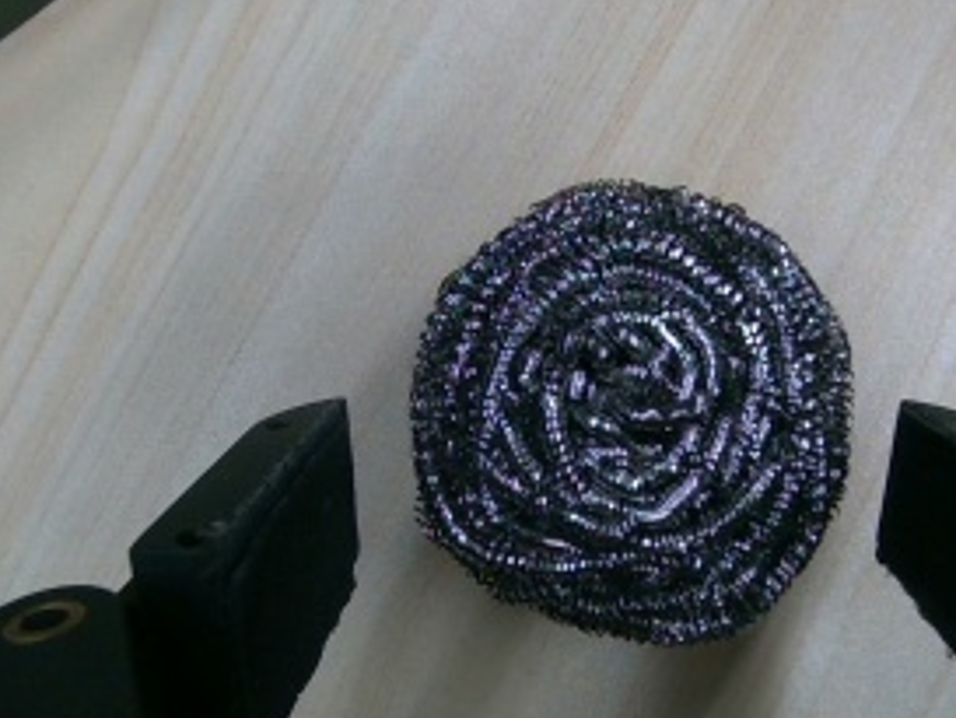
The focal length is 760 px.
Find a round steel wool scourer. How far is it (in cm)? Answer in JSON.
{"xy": [632, 401], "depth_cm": 8.7}
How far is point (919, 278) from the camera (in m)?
0.129
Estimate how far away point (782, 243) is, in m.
0.096
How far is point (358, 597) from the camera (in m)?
0.126
